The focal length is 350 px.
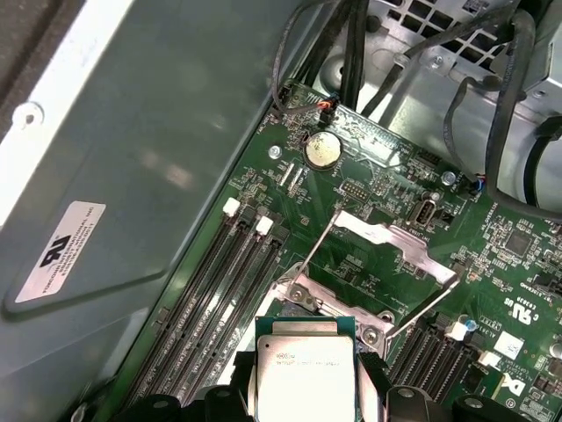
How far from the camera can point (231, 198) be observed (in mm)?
188

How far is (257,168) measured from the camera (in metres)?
0.204

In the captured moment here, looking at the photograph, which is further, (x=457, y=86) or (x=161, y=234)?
(x=457, y=86)

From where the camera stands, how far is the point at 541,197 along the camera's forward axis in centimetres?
20.4

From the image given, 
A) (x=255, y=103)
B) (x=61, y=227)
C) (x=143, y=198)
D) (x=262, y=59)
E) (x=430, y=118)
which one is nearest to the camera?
(x=61, y=227)

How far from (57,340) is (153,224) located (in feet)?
0.173

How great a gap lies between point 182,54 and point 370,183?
5.32 inches

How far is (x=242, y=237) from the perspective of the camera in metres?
0.198

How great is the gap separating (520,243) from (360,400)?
130 millimetres

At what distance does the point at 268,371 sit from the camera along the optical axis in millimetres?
150

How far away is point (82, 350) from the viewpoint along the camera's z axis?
148 mm

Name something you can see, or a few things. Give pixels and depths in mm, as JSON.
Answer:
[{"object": "cpu cover", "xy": [390, 238], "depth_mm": 149}]

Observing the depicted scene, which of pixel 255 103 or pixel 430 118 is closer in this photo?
pixel 255 103

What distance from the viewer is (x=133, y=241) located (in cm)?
13.4

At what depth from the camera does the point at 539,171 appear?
0.672 ft

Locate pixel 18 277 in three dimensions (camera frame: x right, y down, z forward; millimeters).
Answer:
(-62, 15, 82)

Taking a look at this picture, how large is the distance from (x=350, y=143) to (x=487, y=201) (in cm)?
8.5

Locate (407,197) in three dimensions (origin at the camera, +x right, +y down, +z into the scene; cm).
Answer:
(7.3, -1.1, 19.9)
